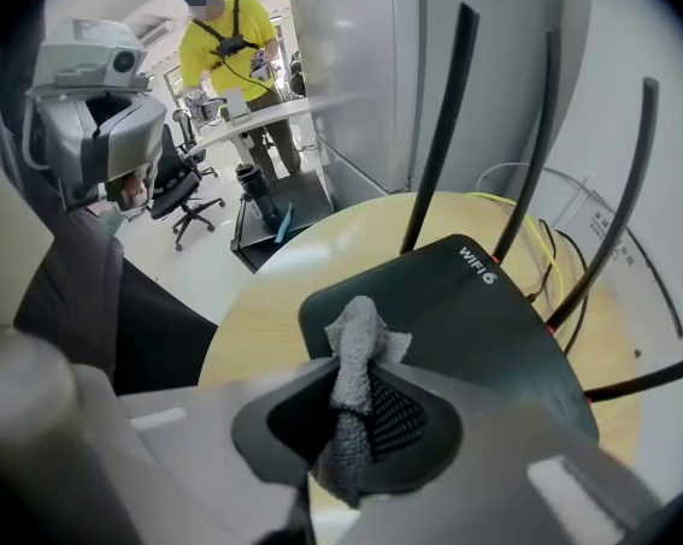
Measured from the camera, the farther of point column 407, row 201 and the grey cloth at column 353, row 349 is point column 407, row 201.
Straight-line distance, point column 407, row 201 to the grey cloth at column 353, row 349: 0.237 m.
The camera sees point column 266, row 362 at a depth of 0.158 m.
The picture puts point column 247, row 341 at a depth of 0.171 m.
The picture puts point column 293, row 317 at a depth of 0.180 m.
The range from the camera to point column 225, row 207 is 1.686 m.
